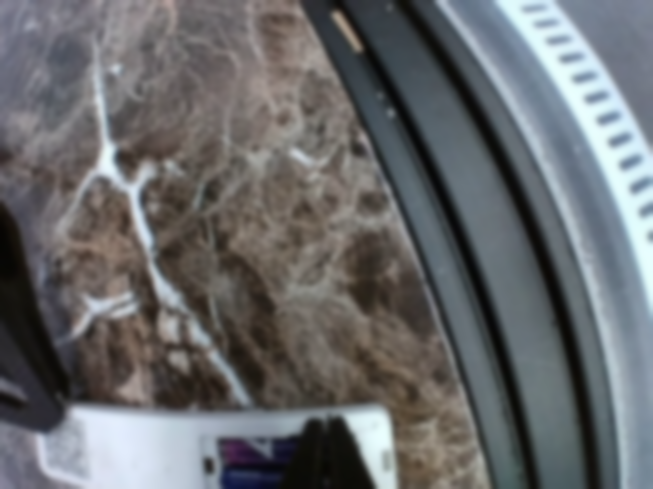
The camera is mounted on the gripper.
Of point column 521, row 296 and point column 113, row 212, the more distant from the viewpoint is point column 113, row 212.
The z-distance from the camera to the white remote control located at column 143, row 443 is 0.10 metres.
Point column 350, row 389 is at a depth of 0.11 metres.
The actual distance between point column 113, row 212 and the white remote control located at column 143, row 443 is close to 0.10 metres.
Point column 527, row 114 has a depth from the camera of 0.12 metres.
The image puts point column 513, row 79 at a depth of 0.12 metres.
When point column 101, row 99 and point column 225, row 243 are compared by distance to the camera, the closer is point column 225, row 243.
